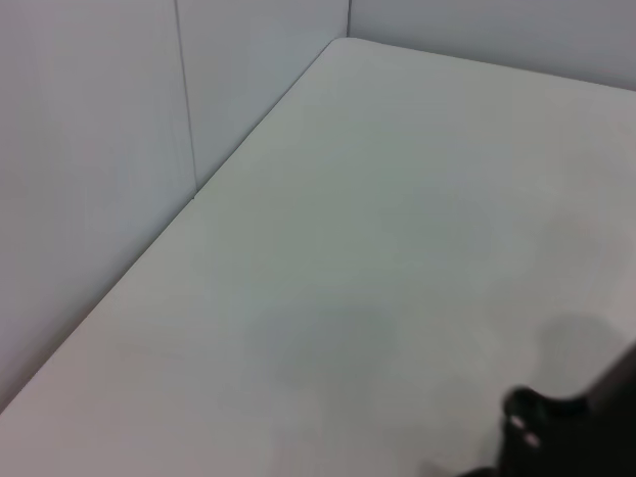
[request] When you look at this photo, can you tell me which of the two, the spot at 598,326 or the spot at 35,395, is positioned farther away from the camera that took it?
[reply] the spot at 598,326
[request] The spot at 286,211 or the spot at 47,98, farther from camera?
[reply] the spot at 286,211
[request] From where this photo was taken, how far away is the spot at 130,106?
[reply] 443 mm
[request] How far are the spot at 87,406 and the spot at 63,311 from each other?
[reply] 78 mm
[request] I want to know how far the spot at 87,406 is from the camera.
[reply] 403 mm
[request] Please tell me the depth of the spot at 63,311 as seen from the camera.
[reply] 447 mm
